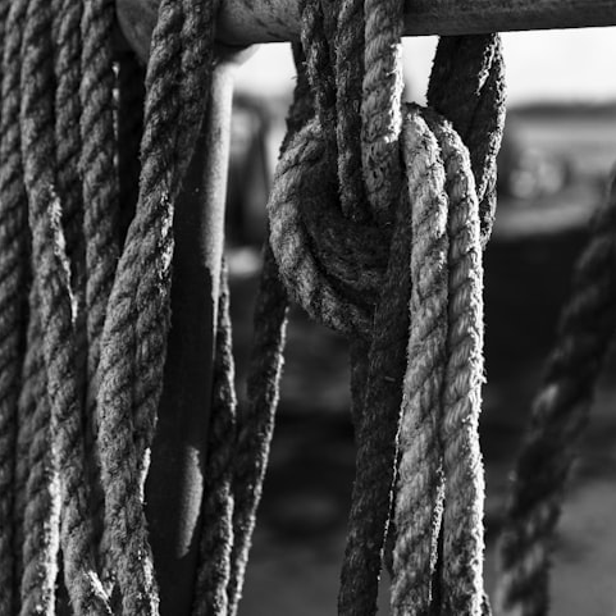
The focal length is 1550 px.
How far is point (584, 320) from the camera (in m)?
0.604
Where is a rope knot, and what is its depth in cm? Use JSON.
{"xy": [324, 238], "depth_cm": 73.8}
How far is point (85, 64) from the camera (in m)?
0.824
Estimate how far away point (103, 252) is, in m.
0.808
